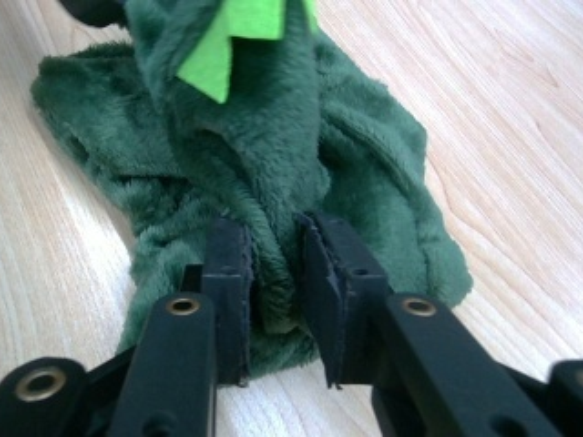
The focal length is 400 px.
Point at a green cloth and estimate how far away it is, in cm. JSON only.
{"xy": [308, 144], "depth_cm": 9.6}
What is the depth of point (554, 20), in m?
0.320
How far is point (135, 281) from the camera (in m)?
0.112
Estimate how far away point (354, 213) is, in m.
0.115
